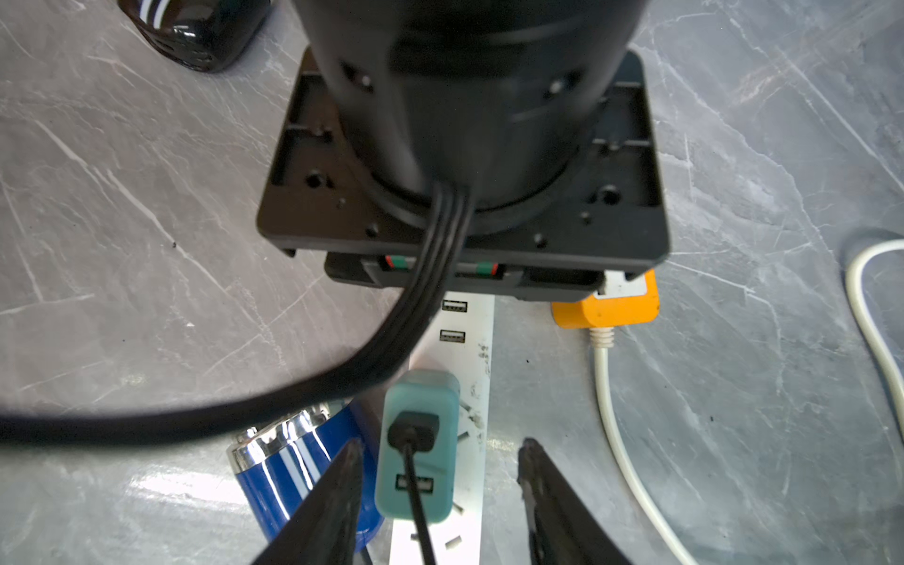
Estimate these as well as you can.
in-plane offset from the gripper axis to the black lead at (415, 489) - 0.8 centimeters left, 0.7 centimeters down
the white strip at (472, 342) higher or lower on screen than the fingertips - higher
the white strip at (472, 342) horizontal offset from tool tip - 1.4 centimeters right
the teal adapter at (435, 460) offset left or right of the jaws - 0.3 centimeters left
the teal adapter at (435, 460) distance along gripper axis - 1.1 centimeters
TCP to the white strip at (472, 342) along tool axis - 6.8 centimeters
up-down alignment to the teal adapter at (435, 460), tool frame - 1.7 centimeters down
